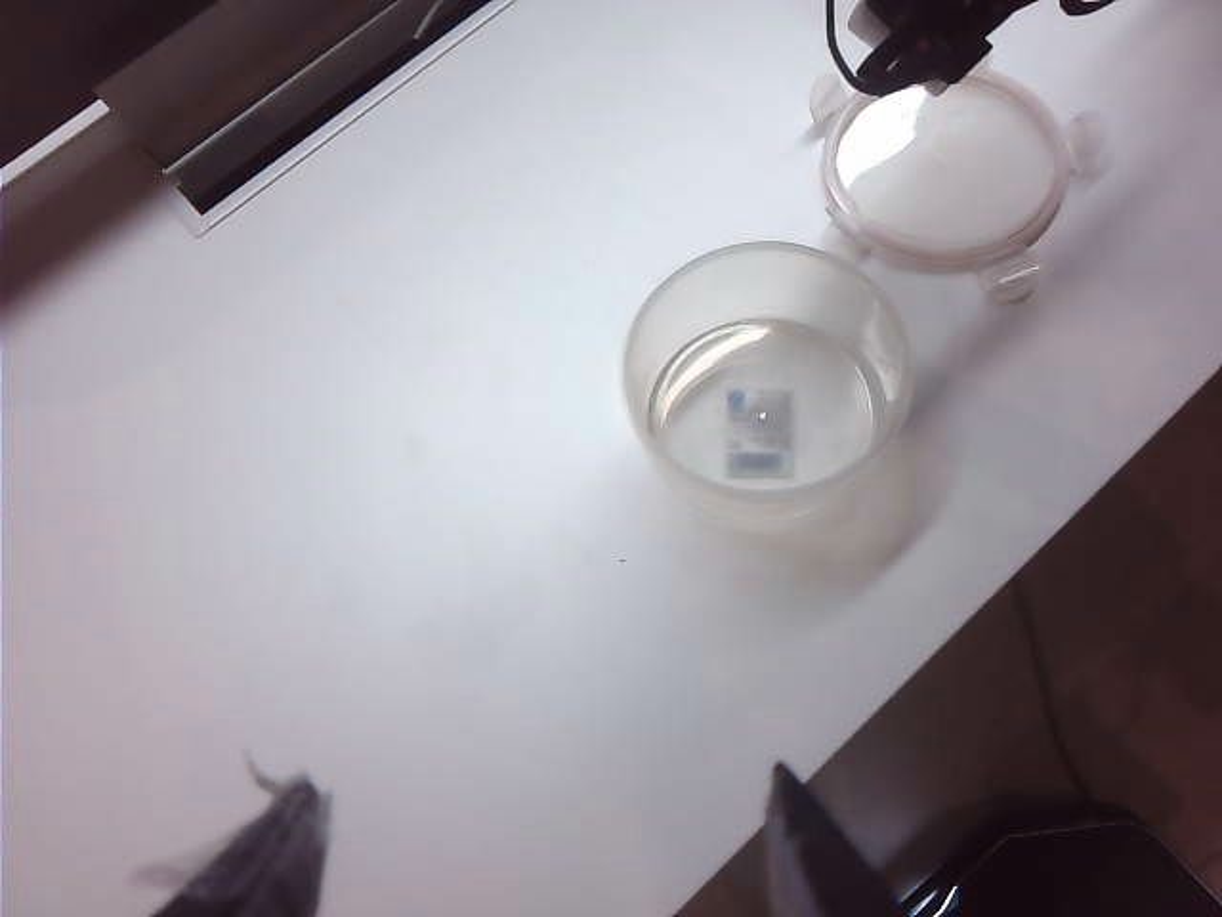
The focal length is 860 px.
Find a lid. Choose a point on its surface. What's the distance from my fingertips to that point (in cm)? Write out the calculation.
Where the fingertips would meet: pixel (542, 808), depth ≈ 9.5 cm
Lid: pixel (948, 180), depth ≈ 57.7 cm
Ahead = object depth − fingertip depth = 57.7 − 9.5 = 48.2 cm
Right of the fingertips ≈ 22.2 cm
Down from the fingertips ≈ -22.4 cm
Straight-line distance = √(ahead² + right² + down²) = √(48.2² + 22.2² + (-22.4)²) = 57.6 cm
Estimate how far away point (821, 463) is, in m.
0.52
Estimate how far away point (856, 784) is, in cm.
114.8
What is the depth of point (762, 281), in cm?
53.1
